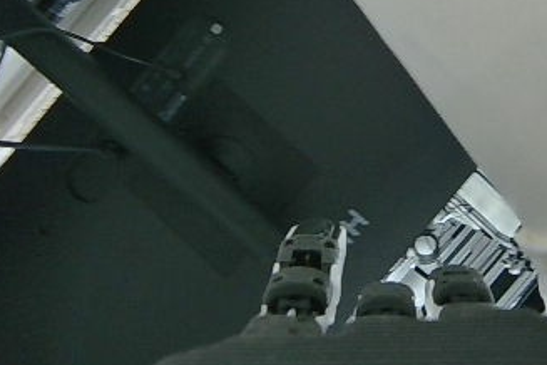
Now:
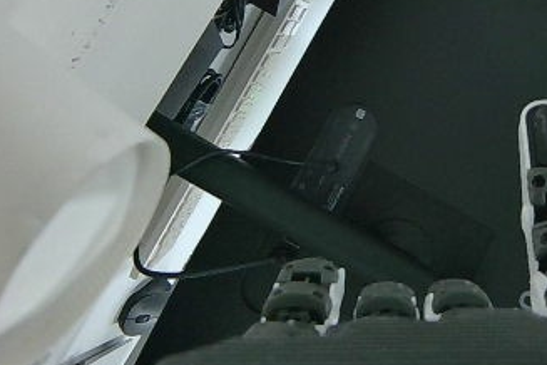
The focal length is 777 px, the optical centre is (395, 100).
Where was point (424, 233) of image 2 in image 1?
[250, 156]
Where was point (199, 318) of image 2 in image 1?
[20, 194]
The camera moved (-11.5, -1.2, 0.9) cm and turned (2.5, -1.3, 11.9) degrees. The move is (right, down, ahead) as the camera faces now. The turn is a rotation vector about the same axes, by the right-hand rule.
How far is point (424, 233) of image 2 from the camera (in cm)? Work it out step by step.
Same point in image 1: (250, 156)
Lens distortion: small
With the camera's turn undone = (250, 156) rotated by (-2.5, 1.3, -11.9) degrees = (286, 217)
Parallax in x = 286 − 424 = -138 px
Pixels from centre = 286 − 395 = -109 px
Depth = (focal length × move right − pixels from centre × move ahead) ÷ parallax = (777 × (-11.5) − (-109) × 0.9) ÷ (-138) = (-8935.5 − (-98.1)) ÷ (-138) = -8837.4 ÷ (-138) = 64.0 cm
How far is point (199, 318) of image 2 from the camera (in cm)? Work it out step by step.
Same point in image 1: (20, 194)
Lens distortion: small
With the camera's turn undone = (20, 194) rotated by (-2.5, 1.3, -11.9) degrees = (69, 301)
Parallax in x = 69 − 199 = -130 px
Pixels from centre = 69 − 395 = -326 px
Depth = (focal length × move right − pixels from centre × move ahead) ÷ parallax = (777 × (-11.5) − (-326) × 0.9) ÷ (-130) = (-8935.5 − (-293.4)) ÷ (-130) = -8642.1 ÷ (-130) = 66.5 cm
